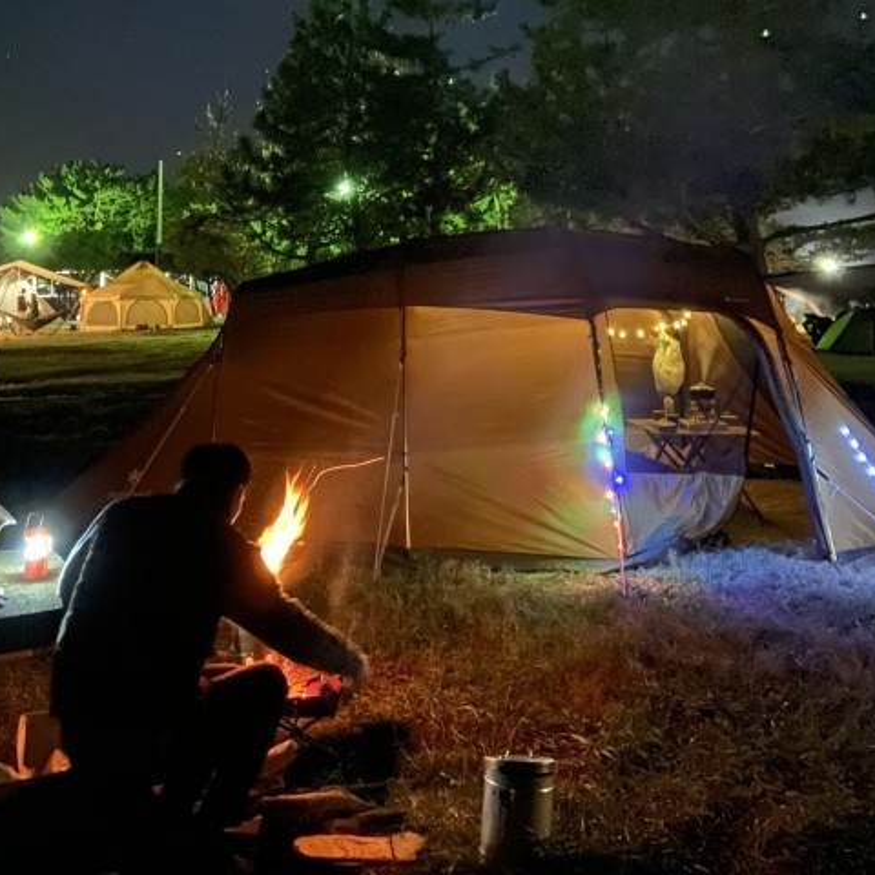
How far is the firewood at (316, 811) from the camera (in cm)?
366.6
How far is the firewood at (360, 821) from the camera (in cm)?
382.2
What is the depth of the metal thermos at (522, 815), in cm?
356.8
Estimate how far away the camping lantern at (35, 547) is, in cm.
422.7
